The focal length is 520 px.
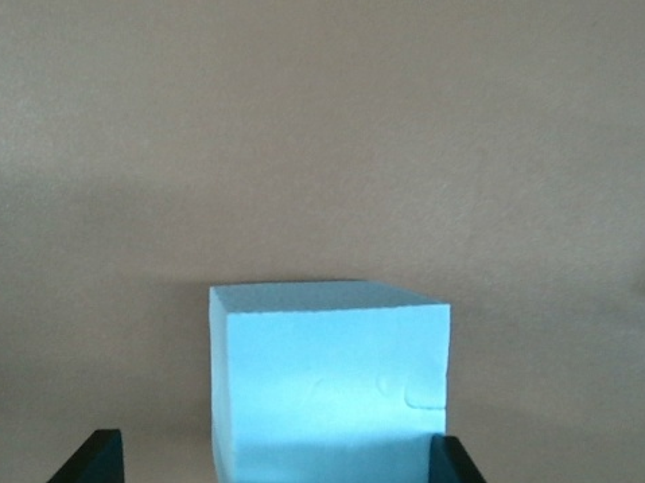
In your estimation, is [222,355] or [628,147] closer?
[222,355]

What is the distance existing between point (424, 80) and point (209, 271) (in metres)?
0.105

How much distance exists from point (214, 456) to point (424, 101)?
14.9 centimetres

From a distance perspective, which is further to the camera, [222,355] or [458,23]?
[458,23]

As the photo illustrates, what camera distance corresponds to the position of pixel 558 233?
0.200 m

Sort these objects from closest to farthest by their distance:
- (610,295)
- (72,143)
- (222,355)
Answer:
(222,355)
(72,143)
(610,295)

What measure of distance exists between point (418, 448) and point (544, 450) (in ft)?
0.299

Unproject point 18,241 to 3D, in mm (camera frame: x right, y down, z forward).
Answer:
(-108, 0, 181)

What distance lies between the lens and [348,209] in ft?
0.630

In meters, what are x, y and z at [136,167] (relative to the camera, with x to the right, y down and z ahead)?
(-0.066, -0.026, 0.184)

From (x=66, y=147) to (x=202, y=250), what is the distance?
60 millimetres

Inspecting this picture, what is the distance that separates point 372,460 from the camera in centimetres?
13.7

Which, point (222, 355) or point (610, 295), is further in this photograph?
point (610, 295)

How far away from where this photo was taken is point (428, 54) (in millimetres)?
193

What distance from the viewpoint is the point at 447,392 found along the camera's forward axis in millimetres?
198

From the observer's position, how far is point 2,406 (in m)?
0.182

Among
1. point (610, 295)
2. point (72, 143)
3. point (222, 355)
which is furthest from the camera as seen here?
point (610, 295)

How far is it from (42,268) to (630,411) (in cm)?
23.1

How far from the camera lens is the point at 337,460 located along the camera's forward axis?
135 mm

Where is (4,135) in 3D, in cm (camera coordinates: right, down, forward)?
(-11.1, -3.7, 17.9)

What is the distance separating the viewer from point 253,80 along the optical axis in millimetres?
187

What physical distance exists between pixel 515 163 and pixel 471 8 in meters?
0.058

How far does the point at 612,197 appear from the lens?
0.662ft
